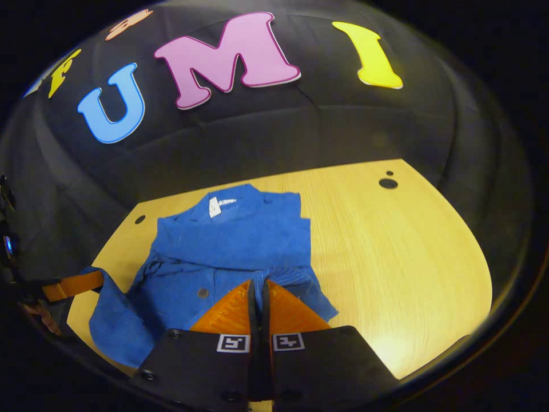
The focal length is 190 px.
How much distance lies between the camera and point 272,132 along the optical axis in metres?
0.491

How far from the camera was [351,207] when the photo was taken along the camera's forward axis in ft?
1.317

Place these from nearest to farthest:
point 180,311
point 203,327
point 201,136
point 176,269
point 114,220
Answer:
point 203,327 < point 180,311 < point 176,269 < point 201,136 < point 114,220

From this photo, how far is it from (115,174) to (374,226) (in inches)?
36.10

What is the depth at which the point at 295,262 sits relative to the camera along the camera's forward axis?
284 mm

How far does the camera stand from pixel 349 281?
0.825ft

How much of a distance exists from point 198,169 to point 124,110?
0.384m

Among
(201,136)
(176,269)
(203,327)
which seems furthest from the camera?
(201,136)

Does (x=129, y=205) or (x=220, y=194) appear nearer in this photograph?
(x=220, y=194)

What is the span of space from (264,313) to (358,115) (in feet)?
1.861

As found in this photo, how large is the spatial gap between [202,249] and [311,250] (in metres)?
0.222

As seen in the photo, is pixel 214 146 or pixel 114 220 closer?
pixel 214 146

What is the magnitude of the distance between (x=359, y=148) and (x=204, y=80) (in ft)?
1.683

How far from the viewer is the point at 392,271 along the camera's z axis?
24.2 cm

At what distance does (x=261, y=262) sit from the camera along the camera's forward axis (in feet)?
0.972

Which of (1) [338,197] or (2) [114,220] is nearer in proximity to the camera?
(1) [338,197]

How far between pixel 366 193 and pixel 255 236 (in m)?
0.311

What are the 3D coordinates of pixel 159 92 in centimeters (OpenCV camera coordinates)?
(-32.7, -38.9, 36.1)

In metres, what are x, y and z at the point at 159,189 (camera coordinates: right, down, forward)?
(-0.467, -0.080, 0.640)

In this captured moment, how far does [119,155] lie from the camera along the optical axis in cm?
49.7

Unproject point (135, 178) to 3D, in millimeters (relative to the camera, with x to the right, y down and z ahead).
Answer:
(-565, -133, 586)

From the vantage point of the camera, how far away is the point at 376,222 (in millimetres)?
343

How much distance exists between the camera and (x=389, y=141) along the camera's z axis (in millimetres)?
489
